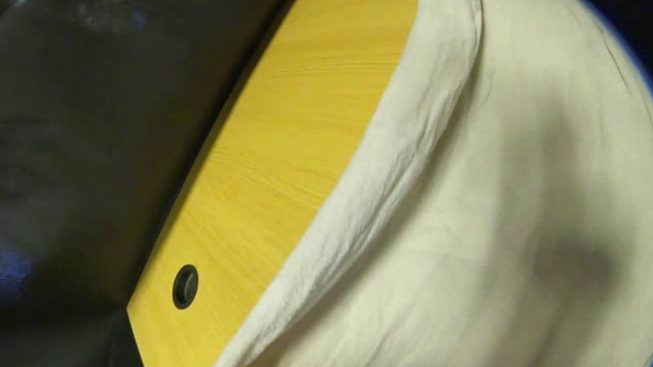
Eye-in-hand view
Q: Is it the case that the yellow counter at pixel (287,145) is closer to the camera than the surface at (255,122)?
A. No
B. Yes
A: B
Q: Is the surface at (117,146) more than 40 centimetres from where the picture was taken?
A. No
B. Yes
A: A
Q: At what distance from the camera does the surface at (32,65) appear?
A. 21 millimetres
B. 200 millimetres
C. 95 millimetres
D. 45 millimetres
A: B
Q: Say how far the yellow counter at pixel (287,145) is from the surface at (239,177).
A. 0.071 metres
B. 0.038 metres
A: A
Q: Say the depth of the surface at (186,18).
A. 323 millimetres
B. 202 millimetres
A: A
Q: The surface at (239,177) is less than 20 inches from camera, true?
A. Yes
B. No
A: A
